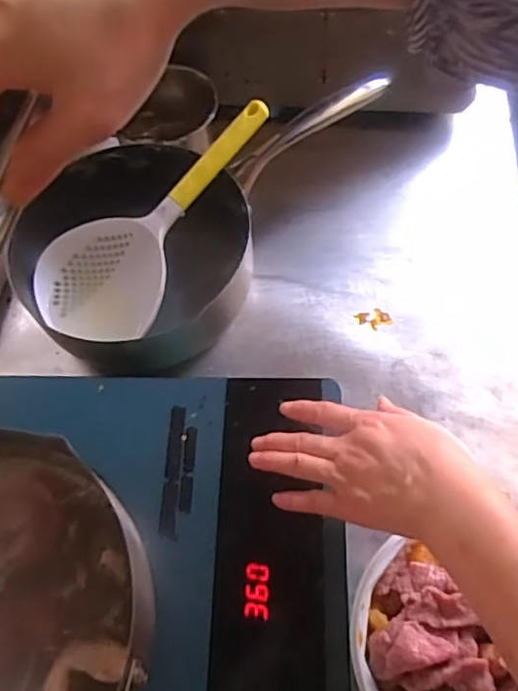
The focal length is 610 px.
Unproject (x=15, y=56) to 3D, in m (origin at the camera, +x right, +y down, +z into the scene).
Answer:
(-0.088, -0.105, 0.218)

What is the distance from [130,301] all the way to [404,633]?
391 mm

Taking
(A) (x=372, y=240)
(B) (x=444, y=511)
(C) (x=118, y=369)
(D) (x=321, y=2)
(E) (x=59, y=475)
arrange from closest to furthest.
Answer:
1. (D) (x=321, y=2)
2. (B) (x=444, y=511)
3. (E) (x=59, y=475)
4. (C) (x=118, y=369)
5. (A) (x=372, y=240)

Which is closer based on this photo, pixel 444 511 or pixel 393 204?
pixel 444 511

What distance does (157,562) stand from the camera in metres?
0.432

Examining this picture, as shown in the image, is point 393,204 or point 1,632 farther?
point 393,204

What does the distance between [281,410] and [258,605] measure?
0.135 metres

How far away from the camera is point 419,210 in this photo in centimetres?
63.9

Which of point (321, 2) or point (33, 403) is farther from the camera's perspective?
point (33, 403)

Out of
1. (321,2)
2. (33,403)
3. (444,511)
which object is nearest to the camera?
(321,2)

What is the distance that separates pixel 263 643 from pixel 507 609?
0.177 meters

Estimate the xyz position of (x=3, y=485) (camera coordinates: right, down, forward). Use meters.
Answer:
(-0.178, 0.097, 0.431)

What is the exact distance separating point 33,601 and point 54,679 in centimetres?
4.8

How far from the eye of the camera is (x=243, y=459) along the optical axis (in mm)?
457

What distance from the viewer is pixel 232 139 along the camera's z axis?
1.859 feet

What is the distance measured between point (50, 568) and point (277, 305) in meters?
0.320

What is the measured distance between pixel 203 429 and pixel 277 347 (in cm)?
15.1

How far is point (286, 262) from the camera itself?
0.635 meters

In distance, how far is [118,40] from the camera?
0.724ft

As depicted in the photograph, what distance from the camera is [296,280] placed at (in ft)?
2.055

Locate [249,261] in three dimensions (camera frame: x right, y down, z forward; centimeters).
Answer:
(-1.0, -8.8, 63.7)

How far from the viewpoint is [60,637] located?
1.284 ft

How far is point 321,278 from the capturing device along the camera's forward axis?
2.040ft
